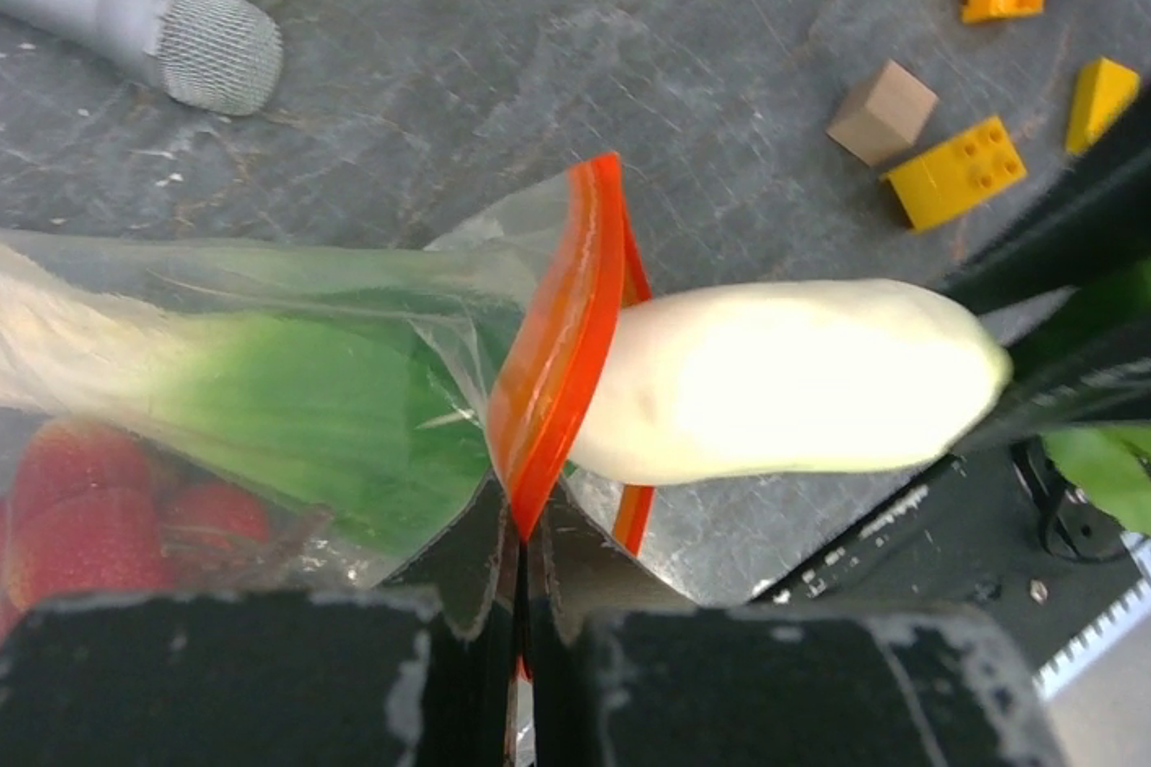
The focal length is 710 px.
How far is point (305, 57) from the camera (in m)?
0.300
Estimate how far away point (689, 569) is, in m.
0.320
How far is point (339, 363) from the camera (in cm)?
27.9
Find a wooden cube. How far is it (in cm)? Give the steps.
Location: (886, 108)
Edge pixels: (852, 91), (915, 139)
Size in pixels = √((915 - 852)² + (139 - 91)²) = 79 px
Actual size ≈ 3.8 cm
Distance from the camera = focal length × actual size / size in pixels = 710 × 3.8 / 79 = 34.2 cm
